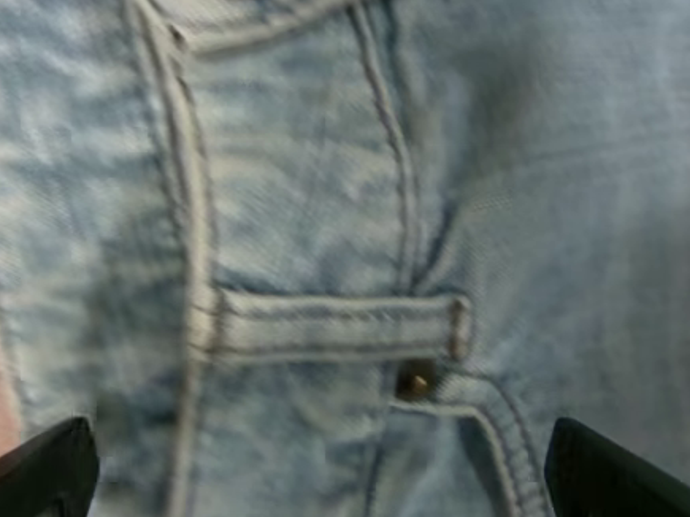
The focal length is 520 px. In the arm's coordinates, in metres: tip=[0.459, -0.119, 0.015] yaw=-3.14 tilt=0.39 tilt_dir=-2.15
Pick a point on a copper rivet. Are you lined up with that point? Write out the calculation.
Copper rivet: pixel (416, 381)
Where the gripper would land: (301, 399)
Gap right in the picture ≈ 0.028 m
Gap up in the picture ≈ 0.002 m
Picture right, in the arm's axes = (cos(yaw), sin(yaw)) = (cos(-3.14), sin(-3.14)) = (-1.000, -0.002)
Picture up, in the arm's axes = (-sin(yaw), cos(yaw)) = (0.002, -1.000)
Move = gap right · picture right + gap up · picture up = 0.028 · (-1.000, -0.002) + 0.002 · (0.002, -1.000) = (-0.028, -0.002) m
Target = tip + move = (0.459, -0.119) + (-0.028, -0.002) = (0.431, -0.121) m
Distance to move = √((-0.028)² + (-0.002)²) = 0.028 m
Lined up (within 0.02 m)? 0.028 ≥ 0.02, so no
